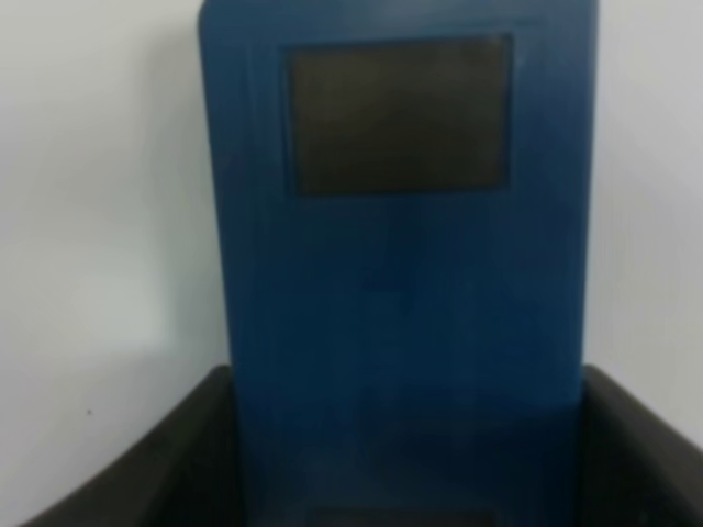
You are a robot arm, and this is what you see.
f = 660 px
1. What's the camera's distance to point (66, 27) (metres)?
0.130 metres
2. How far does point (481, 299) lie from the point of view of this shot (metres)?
0.094 metres
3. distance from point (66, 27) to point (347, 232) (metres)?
0.078 metres
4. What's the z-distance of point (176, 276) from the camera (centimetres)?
13.5 centimetres
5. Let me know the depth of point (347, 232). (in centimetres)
9.3 centimetres
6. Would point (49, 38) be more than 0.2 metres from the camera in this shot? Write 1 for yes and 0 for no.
0
